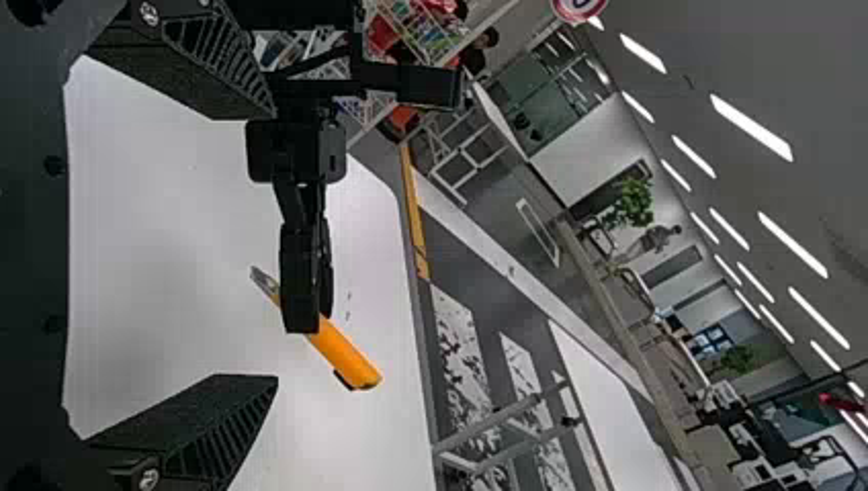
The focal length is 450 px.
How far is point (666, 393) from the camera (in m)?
6.150
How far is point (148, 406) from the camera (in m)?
0.339
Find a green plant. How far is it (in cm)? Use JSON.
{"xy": [631, 213], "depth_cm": 762.8}
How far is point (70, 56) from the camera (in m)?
0.090
